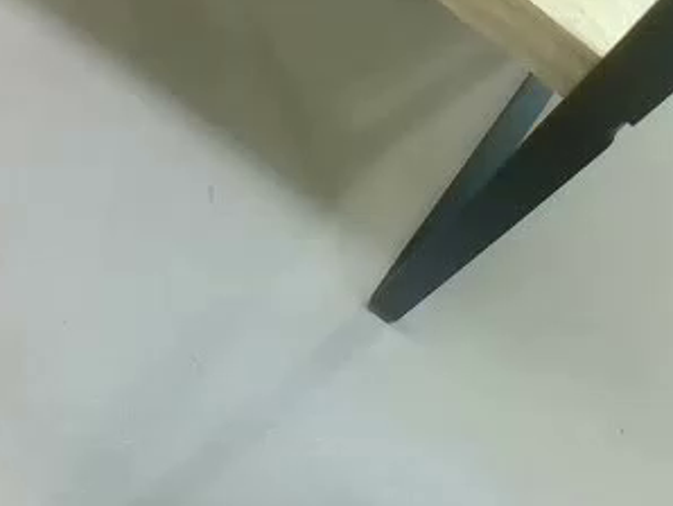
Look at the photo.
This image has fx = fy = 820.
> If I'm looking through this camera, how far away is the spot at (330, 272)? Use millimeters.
270 millimetres
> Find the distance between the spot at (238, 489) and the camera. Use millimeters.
244 millimetres
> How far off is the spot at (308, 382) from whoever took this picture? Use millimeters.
258 millimetres
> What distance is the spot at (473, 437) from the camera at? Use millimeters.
263 millimetres
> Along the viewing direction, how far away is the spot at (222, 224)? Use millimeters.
267 millimetres
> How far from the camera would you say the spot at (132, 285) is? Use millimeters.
256 millimetres
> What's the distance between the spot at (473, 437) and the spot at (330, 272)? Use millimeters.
73 millimetres
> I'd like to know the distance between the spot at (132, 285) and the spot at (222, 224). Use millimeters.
36 millimetres
